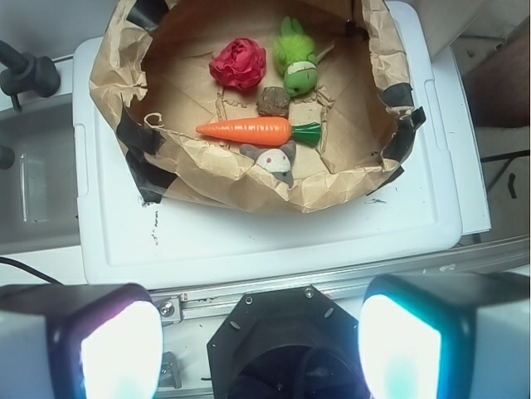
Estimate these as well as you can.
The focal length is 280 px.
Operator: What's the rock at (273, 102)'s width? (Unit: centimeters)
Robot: 3.2 centimeters.
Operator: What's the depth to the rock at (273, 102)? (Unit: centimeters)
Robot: 27.9 centimeters.
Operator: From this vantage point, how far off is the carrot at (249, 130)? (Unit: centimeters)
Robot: 27.6 centimeters.
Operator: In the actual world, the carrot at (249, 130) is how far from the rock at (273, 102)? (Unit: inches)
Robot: 1.5 inches.
